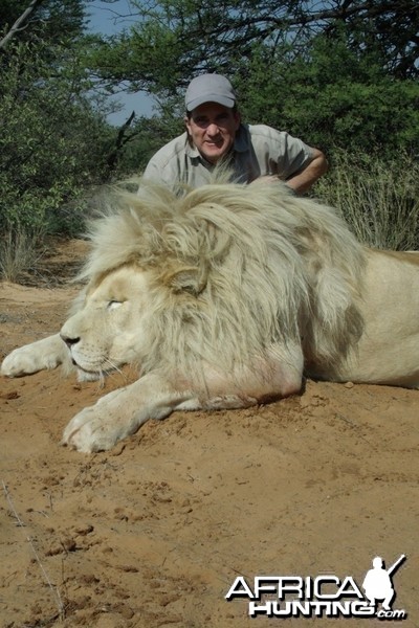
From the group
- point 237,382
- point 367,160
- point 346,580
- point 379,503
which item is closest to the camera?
point 346,580

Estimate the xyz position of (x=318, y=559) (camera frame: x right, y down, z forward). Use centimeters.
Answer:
(35, 78, 267)

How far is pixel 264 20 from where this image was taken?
37.4 ft

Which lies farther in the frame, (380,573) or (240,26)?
(240,26)

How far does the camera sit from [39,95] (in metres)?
10.0

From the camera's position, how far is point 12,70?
31.5 ft

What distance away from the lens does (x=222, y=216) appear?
149 inches

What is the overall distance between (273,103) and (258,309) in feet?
22.7

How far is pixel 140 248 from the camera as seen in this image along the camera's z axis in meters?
3.81

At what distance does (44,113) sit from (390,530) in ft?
27.5

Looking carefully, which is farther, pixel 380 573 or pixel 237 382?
pixel 237 382

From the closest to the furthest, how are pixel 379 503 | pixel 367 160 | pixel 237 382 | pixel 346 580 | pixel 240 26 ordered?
pixel 346 580, pixel 379 503, pixel 237 382, pixel 367 160, pixel 240 26

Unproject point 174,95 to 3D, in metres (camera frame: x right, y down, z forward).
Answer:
(-0.48, -3.01, 11.67)

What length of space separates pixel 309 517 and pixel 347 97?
749cm

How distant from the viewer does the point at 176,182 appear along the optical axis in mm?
4117

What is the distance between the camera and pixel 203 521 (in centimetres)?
295

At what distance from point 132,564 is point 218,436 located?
0.97 metres

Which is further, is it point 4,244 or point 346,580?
point 4,244

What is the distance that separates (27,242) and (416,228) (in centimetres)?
435

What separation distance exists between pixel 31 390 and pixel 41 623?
2.05 m

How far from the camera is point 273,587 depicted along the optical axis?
2.50 m

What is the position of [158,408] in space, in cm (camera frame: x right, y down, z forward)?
(-21, 40, 358)

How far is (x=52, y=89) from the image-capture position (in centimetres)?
1052
